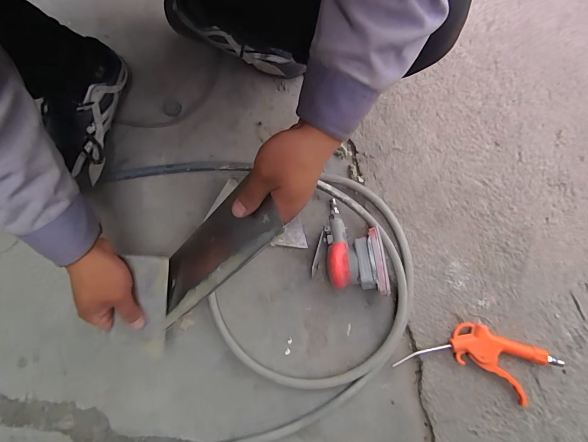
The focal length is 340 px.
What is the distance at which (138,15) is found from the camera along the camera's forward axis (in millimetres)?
656

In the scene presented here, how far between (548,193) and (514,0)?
1.350 feet

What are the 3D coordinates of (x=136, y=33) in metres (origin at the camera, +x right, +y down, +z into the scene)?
(-0.303, -0.360, 0.649)

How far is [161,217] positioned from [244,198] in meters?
0.269

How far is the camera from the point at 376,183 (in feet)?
1.952

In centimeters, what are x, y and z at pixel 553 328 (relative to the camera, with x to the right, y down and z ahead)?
(41.5, 17.1, 53.9)

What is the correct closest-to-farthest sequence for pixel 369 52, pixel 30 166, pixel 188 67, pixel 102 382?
1. pixel 369 52
2. pixel 30 166
3. pixel 102 382
4. pixel 188 67

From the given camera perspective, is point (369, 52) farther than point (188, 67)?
No

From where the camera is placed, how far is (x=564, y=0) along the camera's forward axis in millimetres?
677

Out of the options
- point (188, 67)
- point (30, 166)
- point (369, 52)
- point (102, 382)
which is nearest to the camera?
point (369, 52)

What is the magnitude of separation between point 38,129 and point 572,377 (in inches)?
31.30

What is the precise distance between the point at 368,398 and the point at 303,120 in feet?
1.439

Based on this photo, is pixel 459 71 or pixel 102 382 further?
pixel 459 71

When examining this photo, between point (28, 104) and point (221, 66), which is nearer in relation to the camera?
point (28, 104)

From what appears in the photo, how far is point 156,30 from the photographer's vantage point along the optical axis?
0.650 m

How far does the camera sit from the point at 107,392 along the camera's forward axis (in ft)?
1.693

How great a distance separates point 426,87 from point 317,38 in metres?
0.388

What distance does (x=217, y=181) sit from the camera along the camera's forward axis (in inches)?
22.93

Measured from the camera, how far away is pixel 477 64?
0.640m

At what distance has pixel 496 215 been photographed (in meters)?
0.579

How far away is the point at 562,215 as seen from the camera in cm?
57.8

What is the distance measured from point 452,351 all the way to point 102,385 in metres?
0.542

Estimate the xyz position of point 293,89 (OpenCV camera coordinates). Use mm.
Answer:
(-1, -248, 640)
